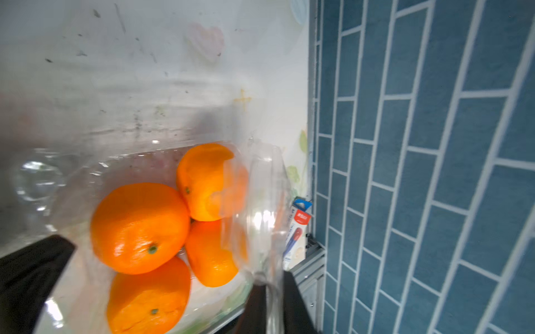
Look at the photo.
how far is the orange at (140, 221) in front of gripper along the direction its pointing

5.5 centimeters

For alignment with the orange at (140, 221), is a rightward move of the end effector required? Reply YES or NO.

NO

